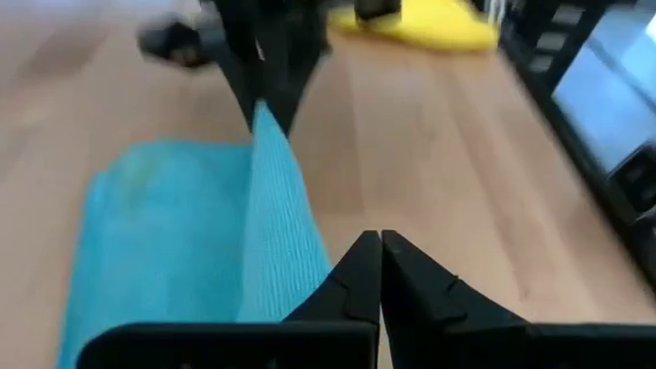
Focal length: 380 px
Estimate the camera's range to the spot at pixel <625, 1>.
A: 22.1 inches B: 13.3 inches
=> A
am i right that the spot at pixel <29, 133> is further from camera than the spot at pixel <41, 245>
A: Yes B: No
=> A
What's the camera depth reading for the spot at pixel <587, 224>?
A: 11.2 inches B: 7.2 inches C: 17.5 inches D: 4.6 inches
=> A
Camera-to-spot at pixel <614, 197> range?
A: 47.4 inches B: 5.3 inches C: 11.0 inches D: 22.8 inches
=> C
If I'm looking through this camera, how far away is the spot at pixel <447, 144>?
A: 13.0 inches B: 20.6 inches
=> A
Roughly how far is the spot at pixel <614, 197> from the spot at pixel <447, 144> in the actual scene?
A: 3.1 inches B: 1.8 inches C: 5.3 inches D: 1.0 inches
=> C
Find the real distance, not the image one, between the spot at pixel <41, 245> and the spot at pixel <29, 133>.
A: 2.6 inches B: 4.2 inches
=> B
